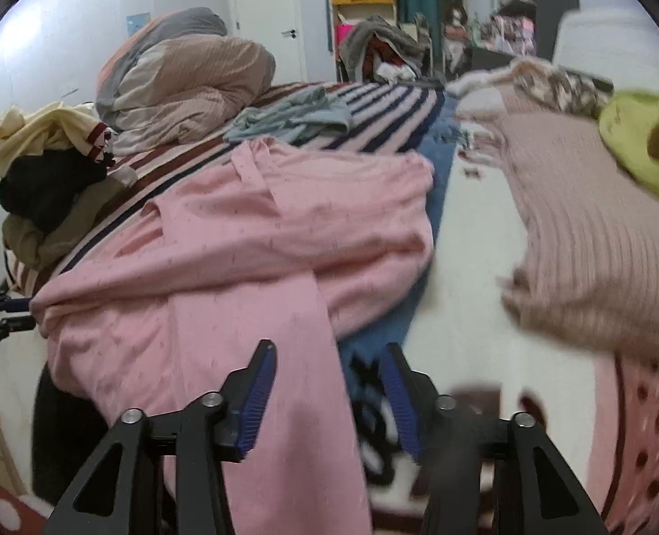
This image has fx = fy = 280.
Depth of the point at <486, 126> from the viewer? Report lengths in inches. It's about 22.3in away.
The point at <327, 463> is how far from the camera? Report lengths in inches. It's roughly 4.8in from the lens.
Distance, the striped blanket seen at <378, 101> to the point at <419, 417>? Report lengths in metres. Just about 0.929m.
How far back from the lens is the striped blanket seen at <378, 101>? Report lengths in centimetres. That's 77.9cm.
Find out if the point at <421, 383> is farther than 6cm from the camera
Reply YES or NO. YES
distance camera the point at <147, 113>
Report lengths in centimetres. Maybe 57.8cm.
